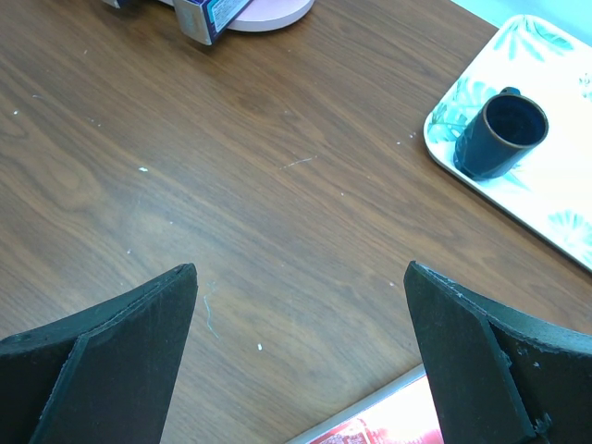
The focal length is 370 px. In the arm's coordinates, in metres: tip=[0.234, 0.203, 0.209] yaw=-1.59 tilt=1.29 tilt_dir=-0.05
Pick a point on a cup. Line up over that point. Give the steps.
Cup: pixel (511, 124)
Where the gripper would land: (278, 334)
Offset right in the image ≈ 0.230 m
Offset up in the image ≈ 0.202 m
Image right, in the arm's axes = (cos(yaw), sin(yaw)) = (cos(-1.59), sin(-1.59)) = (-0.019, -1.000)
Image up, in the arm's axes = (-sin(yaw), cos(yaw)) = (1.000, -0.019)
Move = offset right × image right + offset up × image up = 0.230 × (-0.019, -1.000) + 0.202 × (1.000, -0.019) = (0.198, -0.234) m
Target = tip + move = (0.234, 0.203) + (0.198, -0.234) = (0.432, -0.031) m
Length of the move = √(0.198² + (-0.234)²) = 0.307 m
Lined up before moving (within 0.02 m)? 0.307 ≥ 0.02, so no
